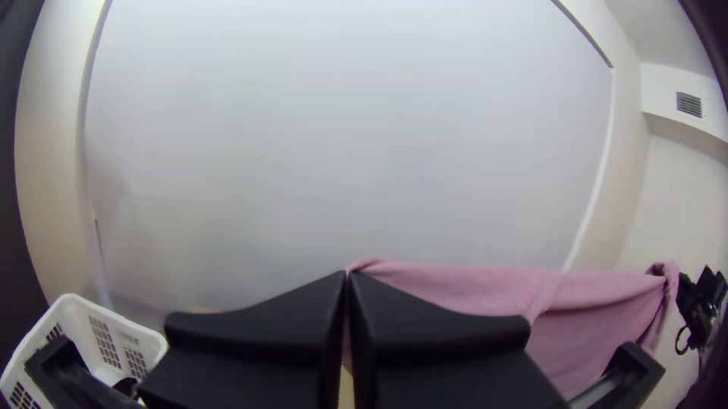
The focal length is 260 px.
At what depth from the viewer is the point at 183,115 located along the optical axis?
0.492 metres

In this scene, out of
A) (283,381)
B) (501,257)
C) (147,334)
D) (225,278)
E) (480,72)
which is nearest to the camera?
(283,381)

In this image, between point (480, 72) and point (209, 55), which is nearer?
point (209, 55)

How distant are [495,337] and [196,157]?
2.102ft

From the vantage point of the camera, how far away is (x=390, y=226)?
0.673m

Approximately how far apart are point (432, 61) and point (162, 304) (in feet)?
3.469

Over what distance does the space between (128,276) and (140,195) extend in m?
0.312

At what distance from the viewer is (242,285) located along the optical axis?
0.679 m

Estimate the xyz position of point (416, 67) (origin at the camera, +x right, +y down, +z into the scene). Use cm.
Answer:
(16.4, -32.8, 52.7)

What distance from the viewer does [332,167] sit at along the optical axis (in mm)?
595

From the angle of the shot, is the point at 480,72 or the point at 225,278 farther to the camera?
the point at 225,278

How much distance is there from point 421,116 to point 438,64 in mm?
142

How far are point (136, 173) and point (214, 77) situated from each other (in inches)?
12.86

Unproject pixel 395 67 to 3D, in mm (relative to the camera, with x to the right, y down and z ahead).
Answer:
(112, -322, 522)

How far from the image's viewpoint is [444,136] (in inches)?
23.61

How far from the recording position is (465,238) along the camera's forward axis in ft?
2.380

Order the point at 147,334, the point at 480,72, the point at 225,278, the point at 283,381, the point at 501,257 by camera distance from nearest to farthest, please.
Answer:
the point at 283,381, the point at 147,334, the point at 480,72, the point at 225,278, the point at 501,257

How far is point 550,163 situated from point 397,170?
57.4 centimetres

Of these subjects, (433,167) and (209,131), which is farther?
(433,167)

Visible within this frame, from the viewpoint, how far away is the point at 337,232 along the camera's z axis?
658 mm

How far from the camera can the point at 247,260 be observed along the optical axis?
25.77 inches

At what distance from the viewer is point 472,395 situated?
31 mm

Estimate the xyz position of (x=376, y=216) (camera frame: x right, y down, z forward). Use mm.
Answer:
(77, 17, 656)
